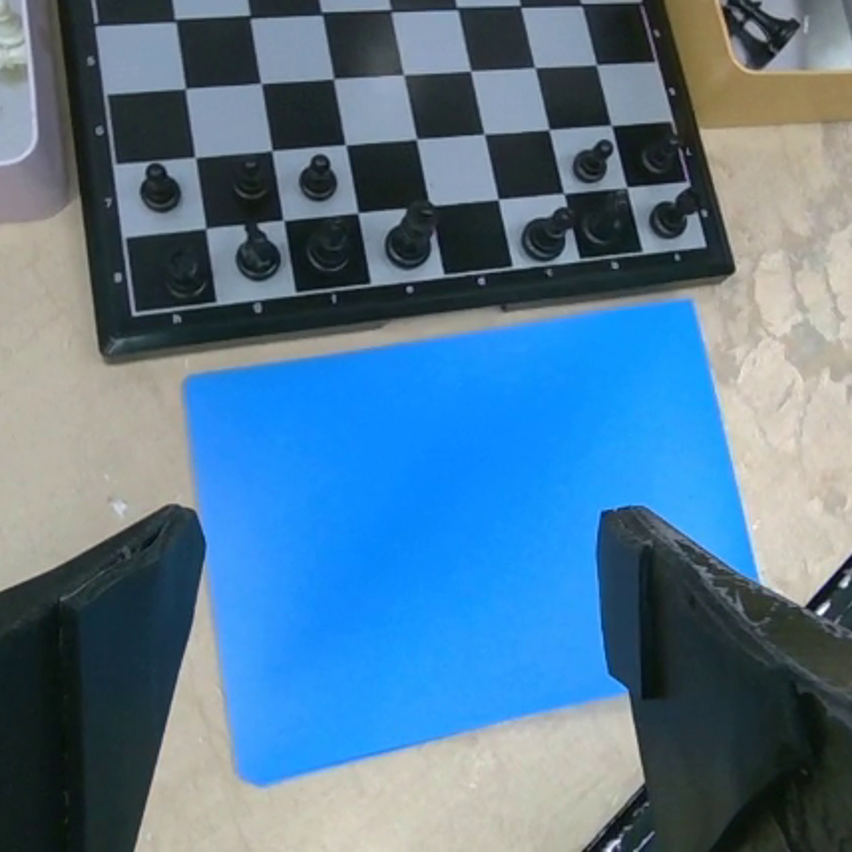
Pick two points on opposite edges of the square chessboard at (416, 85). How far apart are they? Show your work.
True size ≈ 27.5 cm
Endpoints: (76, 128), (673, 53)
Size in the image = √((673 - 76)² + (128 - 53)²) = 602 px
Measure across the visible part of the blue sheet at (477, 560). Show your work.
True size ≈ 15.8 cm
Endpoints: (442, 338), (503, 720)
Size in the image = √((503 - 442)² + (720 - 338)²) = 387 px
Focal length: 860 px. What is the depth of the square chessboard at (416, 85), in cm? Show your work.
Depth = focal length · true size / size in the image = 860 · 27.5 / 602 = 39.3 cm
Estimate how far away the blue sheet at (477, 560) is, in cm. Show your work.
Depth = focal length · true size / size in the image = 860 · 15.8 / 387 = 35.1 cm
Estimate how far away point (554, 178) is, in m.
0.387
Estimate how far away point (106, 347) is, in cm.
32.9
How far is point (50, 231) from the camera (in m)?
0.348
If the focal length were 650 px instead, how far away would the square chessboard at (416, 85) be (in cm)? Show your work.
Depth = focal length · true size / size in the image = 650 · 27.5 / 602 = 29.7 cm
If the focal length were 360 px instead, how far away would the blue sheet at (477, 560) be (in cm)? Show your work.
Depth = focal length · true size / size in the image = 360 · 15.8 / 387 = 14.7 cm
